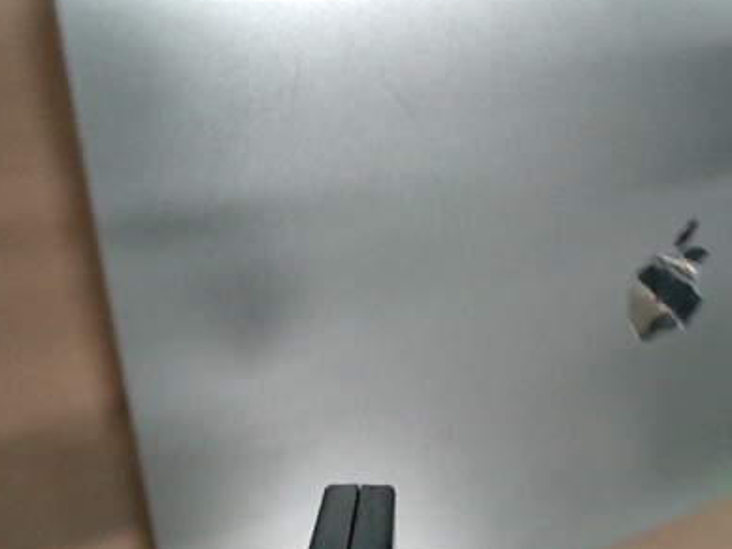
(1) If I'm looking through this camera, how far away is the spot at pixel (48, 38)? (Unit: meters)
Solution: 0.133
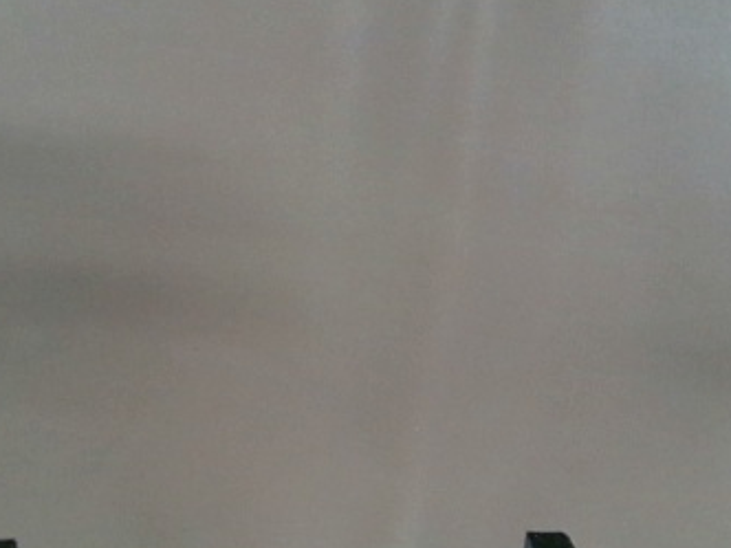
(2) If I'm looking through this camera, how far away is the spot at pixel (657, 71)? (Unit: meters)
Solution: 0.531
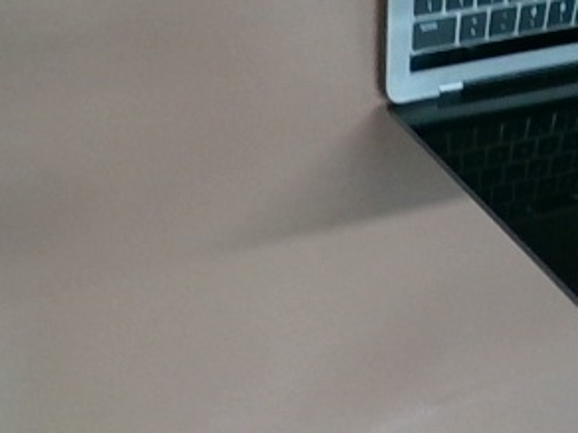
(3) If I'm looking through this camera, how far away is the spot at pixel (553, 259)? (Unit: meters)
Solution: 0.325
